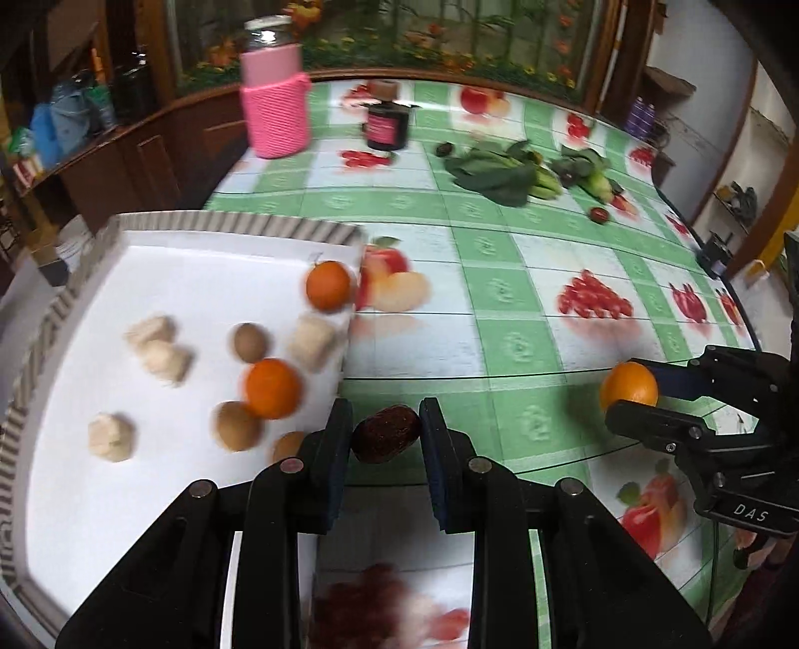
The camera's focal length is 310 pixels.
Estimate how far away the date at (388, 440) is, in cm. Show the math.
Actual span ≈ 1.8 cm
Edges: (373, 414), (398, 455)
Apparent span = √((398 − 373)² + (455 − 414)²) = 48 px
Distance from the camera = focal length × actual span ÷ apparent span = 310 × 1.8 ÷ 48 = 11.6 cm
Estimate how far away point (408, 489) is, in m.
0.138
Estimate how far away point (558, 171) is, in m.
0.338
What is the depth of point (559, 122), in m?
0.394
